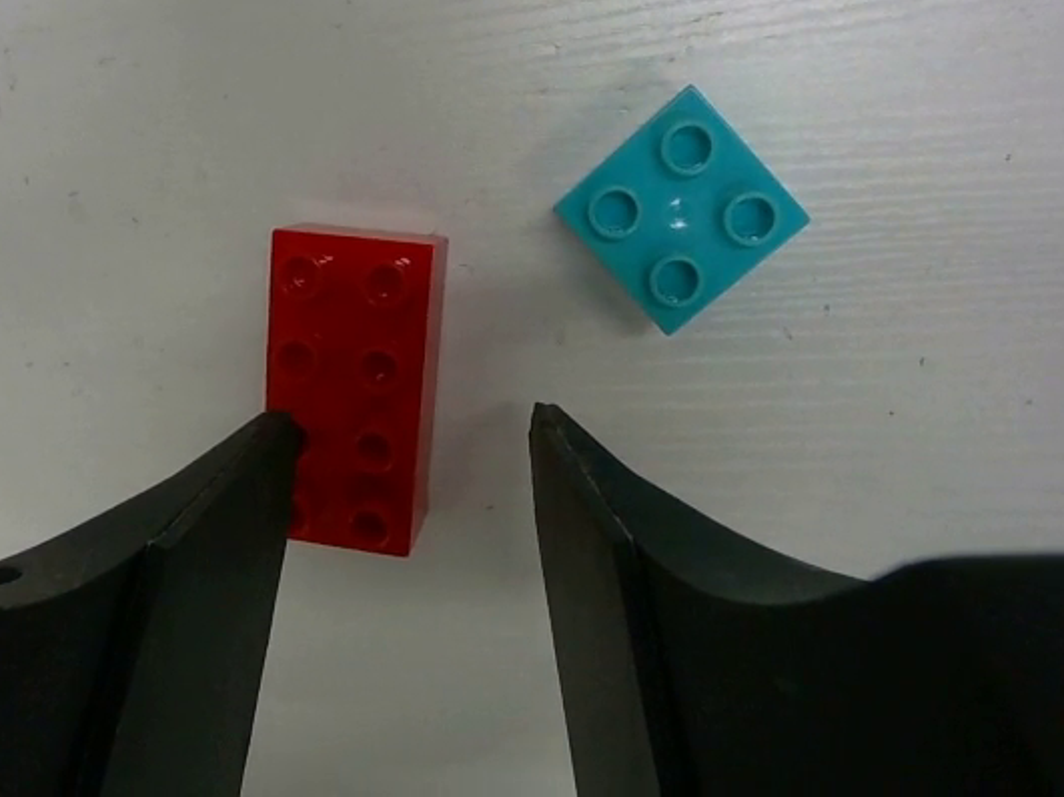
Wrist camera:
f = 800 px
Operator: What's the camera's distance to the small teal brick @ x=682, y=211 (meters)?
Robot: 0.14 meters
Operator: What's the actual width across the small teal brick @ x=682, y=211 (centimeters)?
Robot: 3 centimeters
